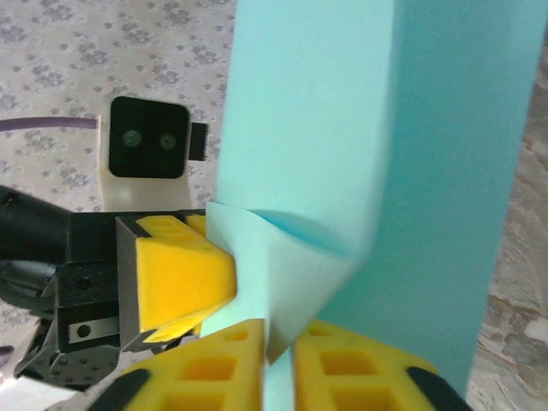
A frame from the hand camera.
### What is the distance between the camera and the spot at pixel column 26, row 348? (Unit: centimetres)
From where the picture was taken, the spot at pixel column 26, row 348 is about 26.7 cm away.

### How far away from the viewer does the spot at pixel column 110, row 358 sit? (Unit: centimetres)
From the lens, the spot at pixel column 110, row 358 is about 25.5 cm away.

### Say which is more distant from the camera: the spot at pixel column 220, row 114 or the spot at pixel column 113, row 176.
Ranking the spot at pixel column 220, row 114 and the spot at pixel column 113, row 176 by depth, the farther comes out as the spot at pixel column 220, row 114.

### Between the spot at pixel column 26, row 348 and the spot at pixel column 113, row 176, how far is it? (Unit: centimetres)
Between the spot at pixel column 113, row 176 and the spot at pixel column 26, row 348, the distance is 19.6 cm.

### What distance is the spot at pixel column 98, row 54 from the camera at? (Unit: centimetres)
Seen from the camera, the spot at pixel column 98, row 54 lies at a depth of 61.5 cm.

### From this vantage point, how far off is the spot at pixel column 353, row 348? (Unit: centimetres)
Measured from the camera, the spot at pixel column 353, row 348 is 7.1 cm away.

